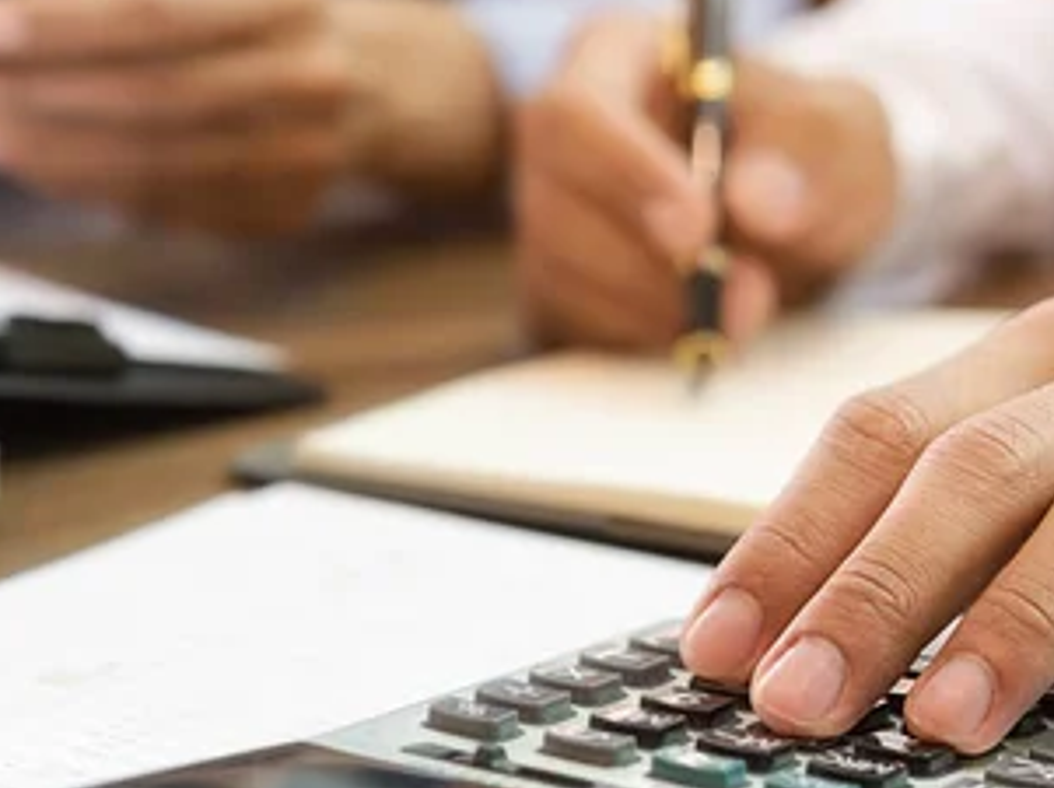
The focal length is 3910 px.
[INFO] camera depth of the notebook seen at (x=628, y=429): 0.869 metres.
